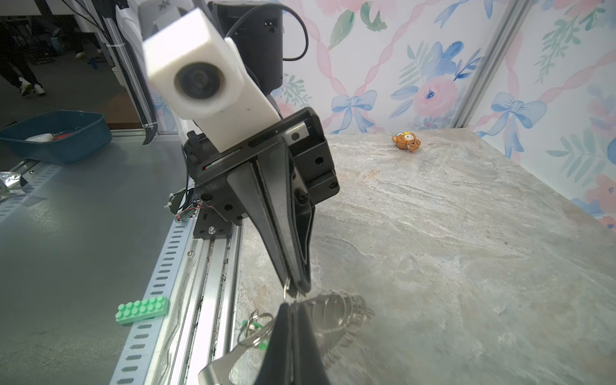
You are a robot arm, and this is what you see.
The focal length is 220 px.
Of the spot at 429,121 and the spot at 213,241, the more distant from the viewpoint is the spot at 429,121.
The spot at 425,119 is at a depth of seventy-six centimetres.
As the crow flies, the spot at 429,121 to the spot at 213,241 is seventy-nine centimetres.
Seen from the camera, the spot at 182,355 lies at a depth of twenty-seven centimetres.
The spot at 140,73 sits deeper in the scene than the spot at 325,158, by forty-three centimetres.
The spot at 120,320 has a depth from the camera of twenty-nine centimetres.
